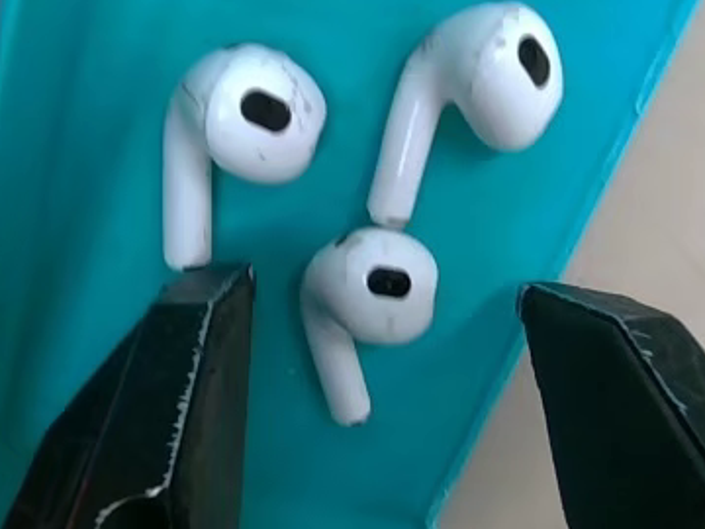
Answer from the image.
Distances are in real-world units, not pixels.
- the spot at pixel 30,477 distance from the spot at pixel 531,22: 3 in
- greater camera distance (the spot at pixel 341,320, the spot at pixel 159,426): the spot at pixel 341,320
- estimated depth of the spot at pixel 639,151: 4 in
